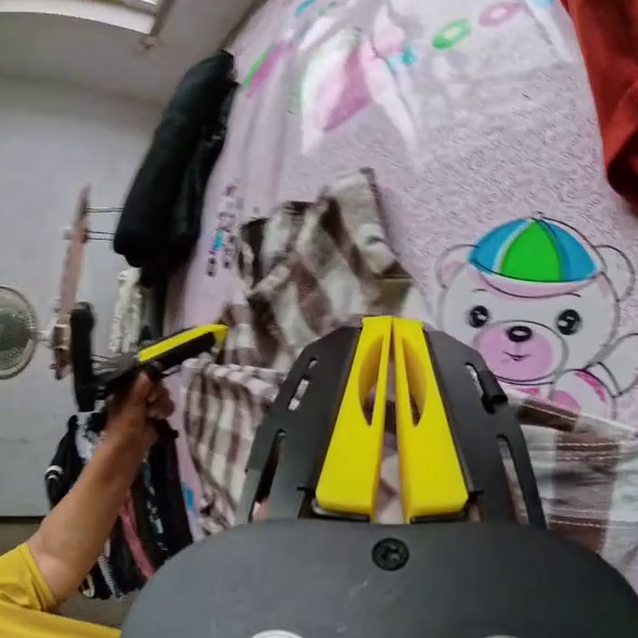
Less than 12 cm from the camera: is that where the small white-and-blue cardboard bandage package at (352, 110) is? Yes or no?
Not in view.
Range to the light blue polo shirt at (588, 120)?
No light blue polo shirt in view.
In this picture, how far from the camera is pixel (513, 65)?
13.5 cm.
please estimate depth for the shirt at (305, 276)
23.3 cm.
